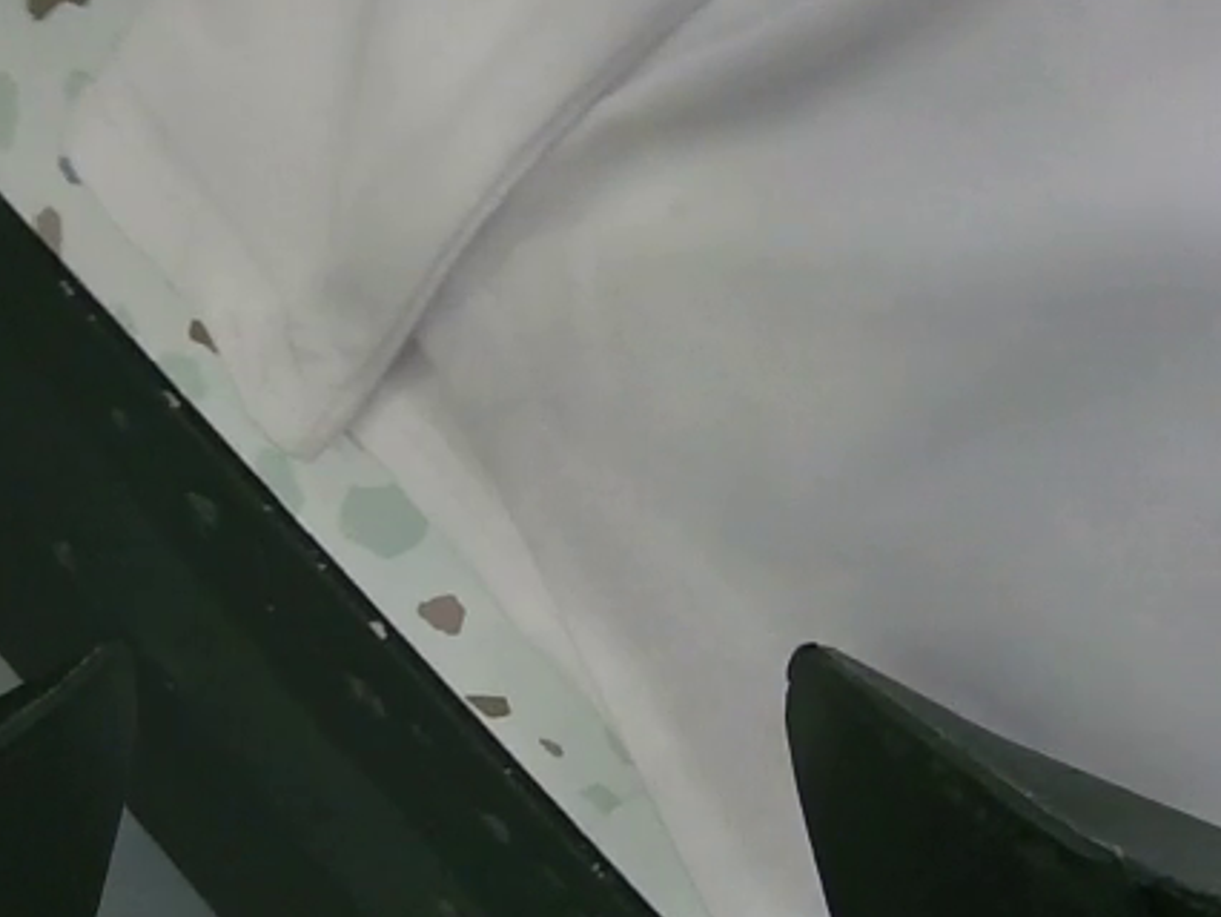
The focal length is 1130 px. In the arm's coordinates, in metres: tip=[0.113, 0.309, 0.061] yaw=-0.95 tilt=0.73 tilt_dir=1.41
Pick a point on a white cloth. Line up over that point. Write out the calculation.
White cloth: pixel (901, 308)
Spot straight below the gripper: (636, 539)
Error right in the picture ≈ 0.038 m
Error up in the picture ≈ 0.044 m
Picture right, in the arm's axes = (cos(yaw), sin(yaw)) = (cos(-0.95), sin(-0.95)) = (0.582, -0.813)
Picture up, in the arm's axes = (-sin(yaw), cos(yaw)) = (0.813, 0.582)
Move = error right × picture right + error up × picture up = 0.038 × (0.582, -0.813) + 0.044 × (0.813, 0.582) = (0.058, -0.005) m
New position = tip + move = (0.113, 0.309) + (0.058, -0.005) = (0.171, 0.304) m
Distance to move = √(0.058² + (-0.005)²) = 0.058 m
Already lined up (within 0.02 m)? 0.058 ≥ 0.02, so no
